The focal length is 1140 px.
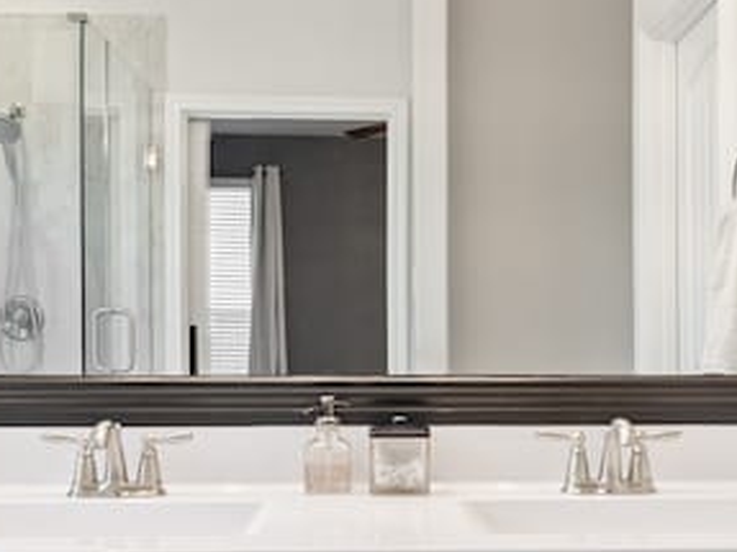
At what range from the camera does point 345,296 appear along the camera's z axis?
71.8 inches

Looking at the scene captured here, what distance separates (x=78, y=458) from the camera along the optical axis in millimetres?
1736

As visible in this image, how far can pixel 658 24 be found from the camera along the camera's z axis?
6.06 ft

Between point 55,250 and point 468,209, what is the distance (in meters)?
0.66

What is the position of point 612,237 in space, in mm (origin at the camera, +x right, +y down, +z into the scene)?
(397, -62, 1836)

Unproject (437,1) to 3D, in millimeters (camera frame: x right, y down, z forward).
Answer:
(114, -445, 1859)

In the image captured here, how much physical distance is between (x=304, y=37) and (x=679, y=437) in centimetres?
88

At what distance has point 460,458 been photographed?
1.80m

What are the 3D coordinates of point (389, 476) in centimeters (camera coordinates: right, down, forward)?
(3, 30, 170)

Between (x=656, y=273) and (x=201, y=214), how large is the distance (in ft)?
2.42

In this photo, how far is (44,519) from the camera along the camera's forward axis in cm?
164

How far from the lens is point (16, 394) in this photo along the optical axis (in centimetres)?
180

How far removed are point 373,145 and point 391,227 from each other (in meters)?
0.14

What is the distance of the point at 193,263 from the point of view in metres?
1.82

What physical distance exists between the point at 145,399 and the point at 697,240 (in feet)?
3.03

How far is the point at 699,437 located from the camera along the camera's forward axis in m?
1.81

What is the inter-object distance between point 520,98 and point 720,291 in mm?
452

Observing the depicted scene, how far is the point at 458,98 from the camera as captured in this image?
1852 millimetres
